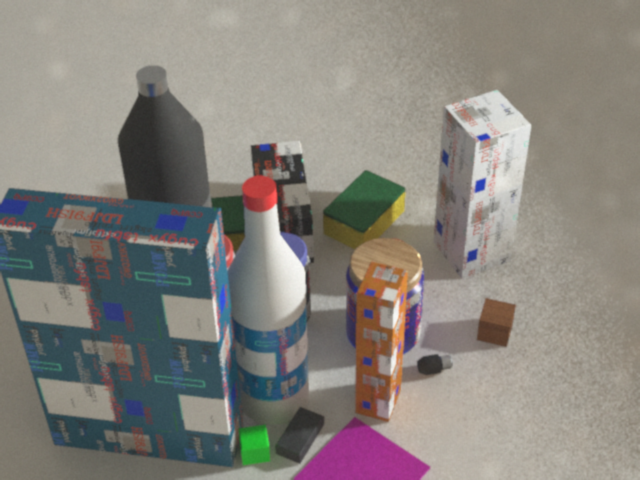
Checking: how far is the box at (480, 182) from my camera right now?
Approx. 1225mm
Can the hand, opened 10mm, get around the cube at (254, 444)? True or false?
False
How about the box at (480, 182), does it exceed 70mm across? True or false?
True
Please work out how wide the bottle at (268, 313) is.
Approx. 70mm
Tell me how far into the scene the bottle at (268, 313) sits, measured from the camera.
Approx. 1058mm
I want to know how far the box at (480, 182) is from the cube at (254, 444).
Approx. 372mm
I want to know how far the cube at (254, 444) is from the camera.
Approx. 1129mm
